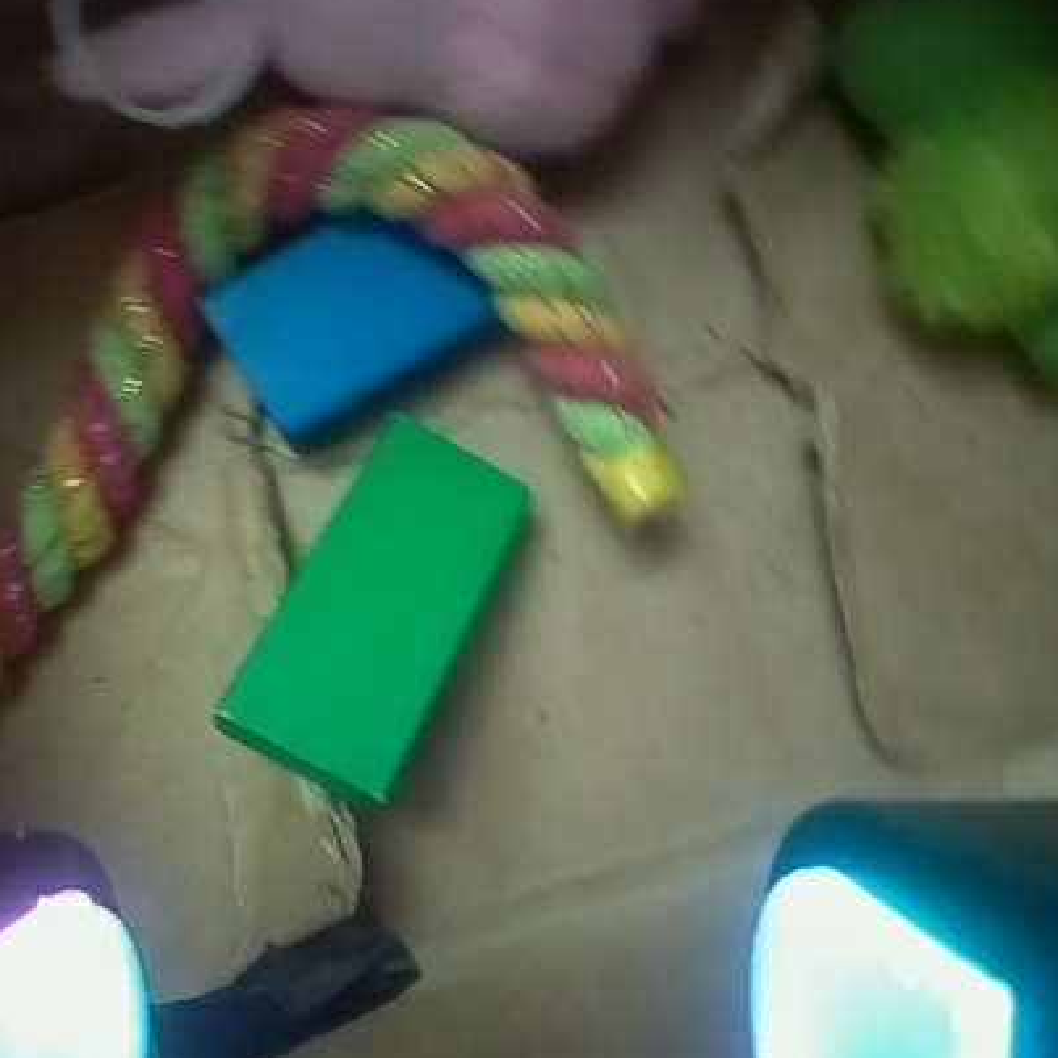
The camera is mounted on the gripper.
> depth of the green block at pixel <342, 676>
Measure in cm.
The depth is 14.6 cm.
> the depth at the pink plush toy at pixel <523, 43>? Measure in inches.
That's 5.6 in.
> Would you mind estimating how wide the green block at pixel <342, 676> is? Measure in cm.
It's about 3.1 cm across.
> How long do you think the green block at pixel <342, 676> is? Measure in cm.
I make the green block at pixel <342, 676> about 6.6 cm.
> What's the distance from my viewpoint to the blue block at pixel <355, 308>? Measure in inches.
Its depth is about 6.3 in.
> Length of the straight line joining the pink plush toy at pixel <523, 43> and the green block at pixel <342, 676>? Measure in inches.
About 4.3 in apart.
